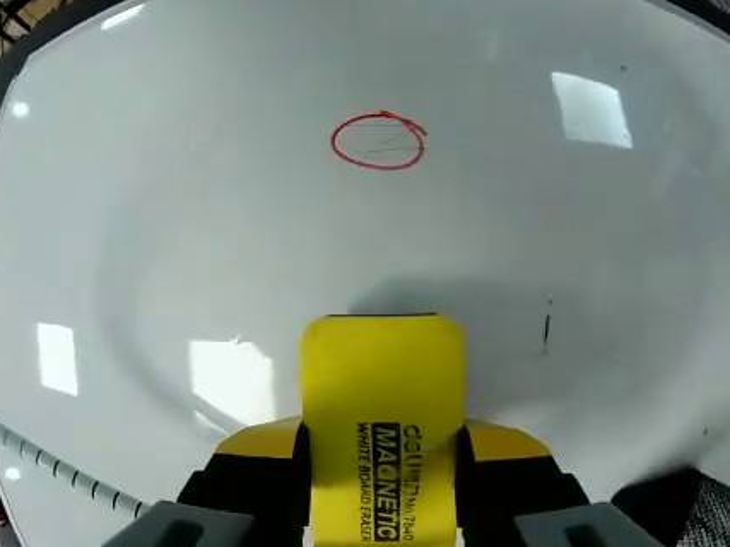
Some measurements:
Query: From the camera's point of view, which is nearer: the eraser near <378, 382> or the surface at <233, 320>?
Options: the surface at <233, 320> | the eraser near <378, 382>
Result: the eraser near <378, 382>
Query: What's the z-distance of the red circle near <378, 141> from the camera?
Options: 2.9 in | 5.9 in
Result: 5.9 in
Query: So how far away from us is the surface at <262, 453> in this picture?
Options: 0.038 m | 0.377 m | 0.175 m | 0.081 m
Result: 0.081 m
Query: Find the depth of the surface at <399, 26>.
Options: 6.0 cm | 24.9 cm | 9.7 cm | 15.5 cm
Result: 15.5 cm
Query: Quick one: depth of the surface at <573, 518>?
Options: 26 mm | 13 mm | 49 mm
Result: 49 mm
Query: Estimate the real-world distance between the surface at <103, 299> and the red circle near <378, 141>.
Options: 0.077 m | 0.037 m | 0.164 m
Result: 0.164 m
